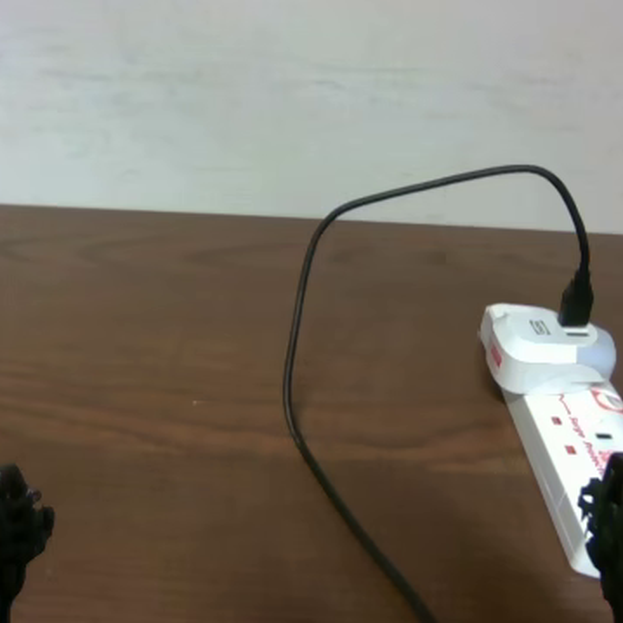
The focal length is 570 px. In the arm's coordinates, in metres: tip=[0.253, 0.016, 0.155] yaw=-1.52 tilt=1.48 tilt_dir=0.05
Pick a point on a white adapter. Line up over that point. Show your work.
White adapter: pixel (575, 422)
Spot straight below the gripper: below the picture
Gap right in the picture ≈ 0.151 m
Gap up in the picture ≈ 0.178 m
Picture right, in the arm's axes = (cos(yaw), sin(yaw)) = (cos(-1.52), sin(-1.52)) = (0.051, -0.999)
Picture up, in the arm's axes = (-sin(yaw), cos(yaw)) = (0.999, 0.051)
Move = gap right × picture right + gap up × picture up = 0.151 × (0.051, -0.999) + 0.178 × (0.999, 0.051) = (0.186, -0.142) m
Goal = tip + move = (0.253, 0.016) + (0.186, -0.142) = (0.439, -0.126) m
Length of the move = √(0.186² + (-0.142)²) = 0.234 m
Already lined up (within 0.02 m)? 0.234 ≥ 0.02, so no
